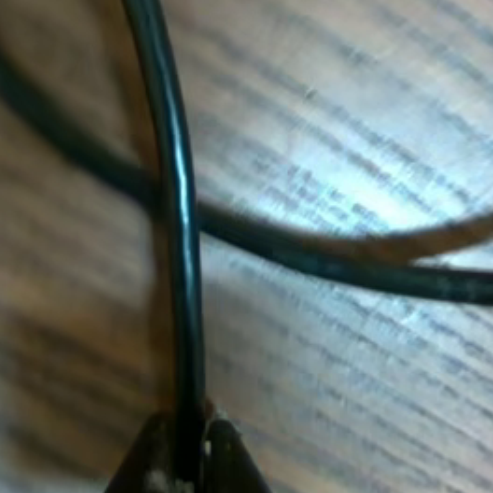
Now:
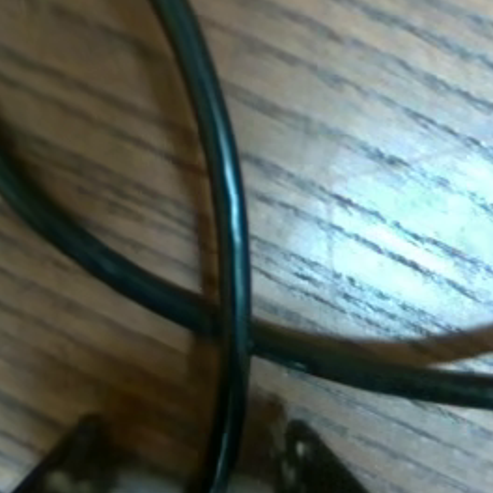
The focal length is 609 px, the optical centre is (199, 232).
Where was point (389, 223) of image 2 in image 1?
[351, 120]
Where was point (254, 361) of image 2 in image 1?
[205, 241]
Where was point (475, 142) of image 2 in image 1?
[443, 48]
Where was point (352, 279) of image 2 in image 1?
[308, 173]
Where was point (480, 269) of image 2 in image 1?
[434, 177]
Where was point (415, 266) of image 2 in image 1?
[372, 167]
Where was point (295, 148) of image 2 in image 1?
[266, 33]
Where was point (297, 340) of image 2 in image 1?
[248, 231]
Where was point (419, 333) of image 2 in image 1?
[365, 235]
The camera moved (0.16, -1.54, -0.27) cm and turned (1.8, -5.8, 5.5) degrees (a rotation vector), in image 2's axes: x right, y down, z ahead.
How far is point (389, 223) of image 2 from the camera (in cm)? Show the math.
Same point in image 1: (351, 120)
Lens distortion: small
Corrected for the turn = (351, 120) rotated by (-1.8, 5.8, -5.5) degrees = (406, 119)
Shift in y = 119 - 223 = -104 px
Pixels from centre = 119 - 232 = -113 px
Depth = (focal length × move down - pixels from centre × move ahead) / shift = (609 × (-1.54) - (-113) × (-0.27)) / (-104) = (-937.86 - 30.51) / (-104) = -968.37 / (-104) = 9.3 cm
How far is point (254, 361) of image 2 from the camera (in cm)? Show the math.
Same point in image 1: (205, 241)
Lens distortion: small
Corrected for the turn = (205, 241) rotated by (-1.8, 5.8, -5.5) degrees = (269, 257)
Shift in y = 257 - 361 = -104 px
Pixels from centre = 257 - 232 = 25 px
Depth = (focal length × move down - pixels from centre × move ahead) / shift = (609 × (-1.54) - 25 × (-0.27)) / (-104) = (-937.86 - (-6.75)) / (-104) = -931.11 / (-104) = 9.0 cm
